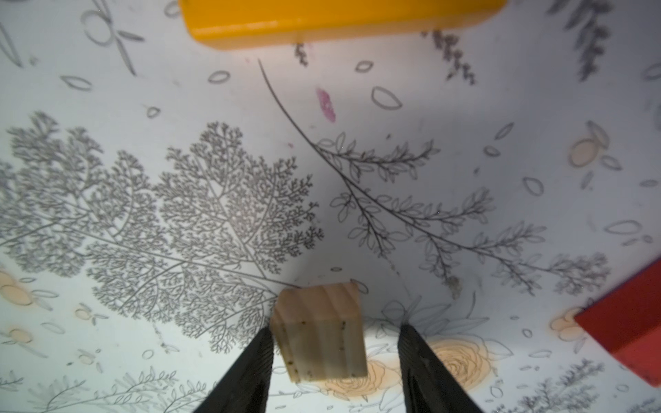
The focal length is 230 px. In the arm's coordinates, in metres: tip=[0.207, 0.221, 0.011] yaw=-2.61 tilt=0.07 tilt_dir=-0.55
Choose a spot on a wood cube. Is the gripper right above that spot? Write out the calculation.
Wood cube: pixel (316, 314)
Going straight down, the gripper lands at: (334, 340)
Error right in the picture: about -0.006 m
Error up in the picture: about 0.022 m
Picture right, in the arm's axes = (cos(yaw), sin(yaw)) = (cos(-2.61), sin(-2.61)) = (-0.862, -0.507)
Picture up, in the arm's axes = (-sin(yaw), cos(yaw)) = (0.507, -0.862)
Move = error right * picture right + error up * picture up = -0.006 * (-0.862, -0.507) + 0.022 * (0.507, -0.862) = (0.016, -0.016) m
Goal = tip + move = (0.207, 0.221) + (0.016, -0.016) = (0.223, 0.205) m
Distance to move = sqrt(0.016^2 + (-0.016)^2) = 0.023 m
Lined up (within 0.02 m)? 0.023 >= 0.02, so no
